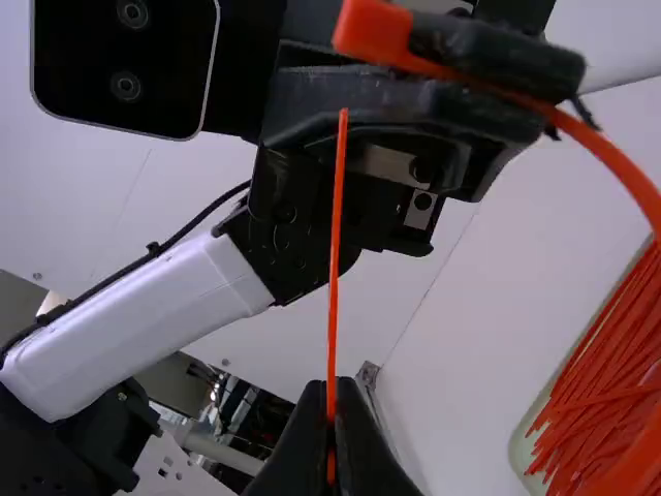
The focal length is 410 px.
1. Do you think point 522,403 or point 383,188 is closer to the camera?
Point 383,188
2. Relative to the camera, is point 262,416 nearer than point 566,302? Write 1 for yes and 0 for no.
0
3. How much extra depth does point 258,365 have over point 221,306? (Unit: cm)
61.4 centimetres
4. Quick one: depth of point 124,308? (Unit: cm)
23.3 centimetres
